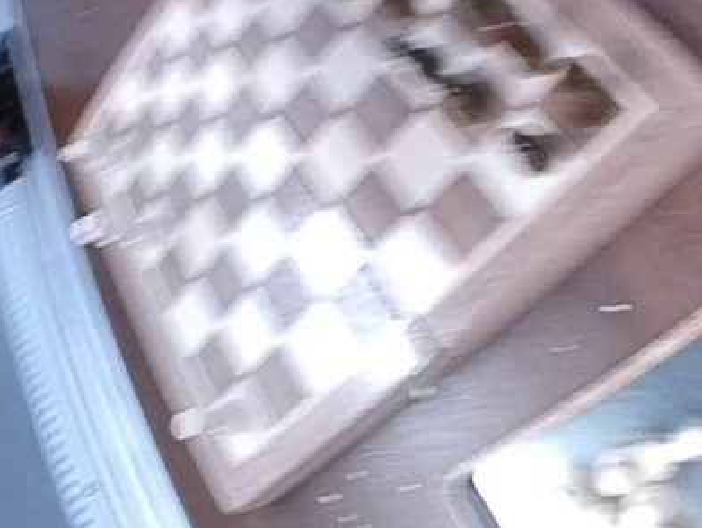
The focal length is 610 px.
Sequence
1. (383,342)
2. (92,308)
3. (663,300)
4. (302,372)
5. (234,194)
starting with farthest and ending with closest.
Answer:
1. (92,308)
2. (234,194)
3. (302,372)
4. (383,342)
5. (663,300)

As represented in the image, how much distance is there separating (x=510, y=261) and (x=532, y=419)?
0.215 ft

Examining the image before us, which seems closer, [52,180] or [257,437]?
[257,437]

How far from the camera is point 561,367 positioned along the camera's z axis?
22.5 cm

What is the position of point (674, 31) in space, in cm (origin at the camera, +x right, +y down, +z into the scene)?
(12.8, -9.3, 20.7)

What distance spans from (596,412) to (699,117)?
116 mm

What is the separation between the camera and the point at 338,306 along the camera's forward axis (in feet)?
0.828

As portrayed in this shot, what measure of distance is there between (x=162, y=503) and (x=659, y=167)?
0.327 m

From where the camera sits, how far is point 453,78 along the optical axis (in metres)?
0.232

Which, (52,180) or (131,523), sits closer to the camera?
(131,523)

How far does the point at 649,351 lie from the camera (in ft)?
0.676

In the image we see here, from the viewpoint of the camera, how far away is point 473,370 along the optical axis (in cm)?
24.5

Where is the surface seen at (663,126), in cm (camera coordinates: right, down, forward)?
(10.7, -4.8, 18.7)

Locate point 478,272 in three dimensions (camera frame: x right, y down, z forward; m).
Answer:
(0.047, 0.003, 0.220)

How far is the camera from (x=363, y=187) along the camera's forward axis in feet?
0.820

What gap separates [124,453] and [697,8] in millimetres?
401

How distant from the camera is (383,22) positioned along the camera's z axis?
0.252m

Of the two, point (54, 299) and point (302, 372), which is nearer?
point (302, 372)

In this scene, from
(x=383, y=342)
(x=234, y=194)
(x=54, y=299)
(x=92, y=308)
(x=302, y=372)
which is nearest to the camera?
(x=383, y=342)

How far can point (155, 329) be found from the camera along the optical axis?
1.047 feet

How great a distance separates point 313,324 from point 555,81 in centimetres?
13.9

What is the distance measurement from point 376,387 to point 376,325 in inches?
0.97

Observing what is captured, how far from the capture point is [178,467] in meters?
0.338
